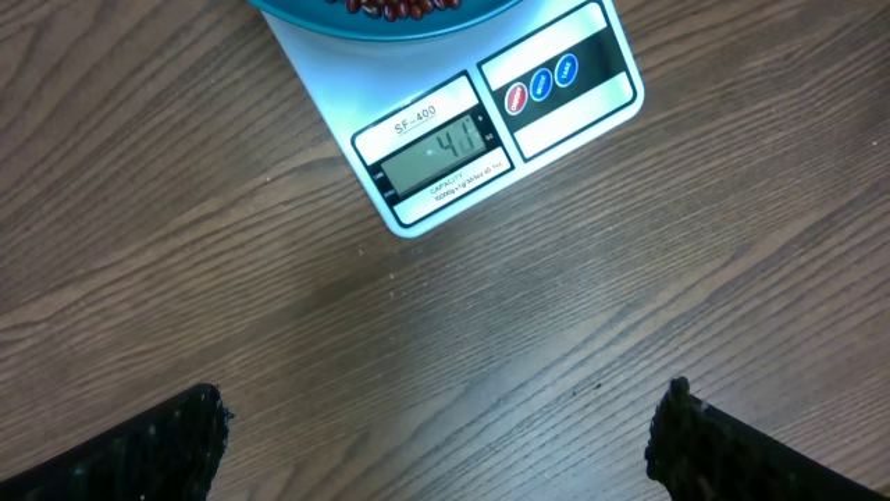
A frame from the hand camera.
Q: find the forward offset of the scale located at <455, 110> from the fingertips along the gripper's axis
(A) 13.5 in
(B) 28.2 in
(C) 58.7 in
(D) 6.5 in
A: (D) 6.5 in
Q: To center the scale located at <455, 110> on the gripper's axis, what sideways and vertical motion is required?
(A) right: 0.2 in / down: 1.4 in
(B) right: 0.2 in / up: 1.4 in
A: (B) right: 0.2 in / up: 1.4 in
